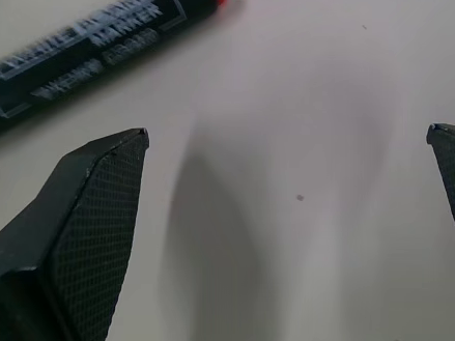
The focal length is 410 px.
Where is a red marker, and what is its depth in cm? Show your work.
Location: (70, 56)
Opposite edges: (50, 35), (79, 90)
Size in the image = √((79 − 50)² + (90 − 35)²) = 62 px
True size ≈ 1.8 cm
Depth = focal length × true size / size in the image = 410 × 1.8 / 62 = 11.9 cm
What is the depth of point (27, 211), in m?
0.06
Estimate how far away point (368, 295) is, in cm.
10.2
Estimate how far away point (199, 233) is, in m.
0.11
